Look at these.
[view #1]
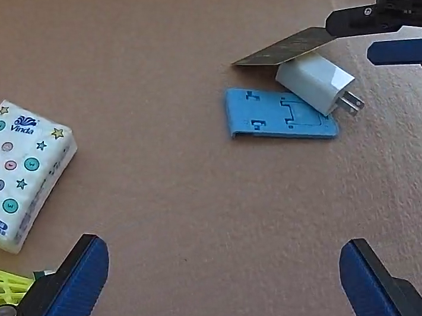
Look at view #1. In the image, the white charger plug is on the right.
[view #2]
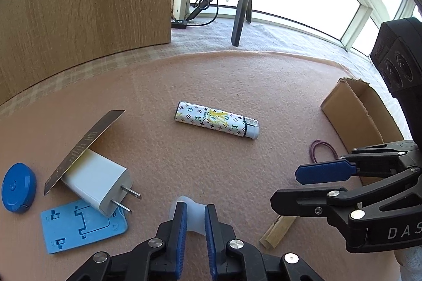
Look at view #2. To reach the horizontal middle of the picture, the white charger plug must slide right.
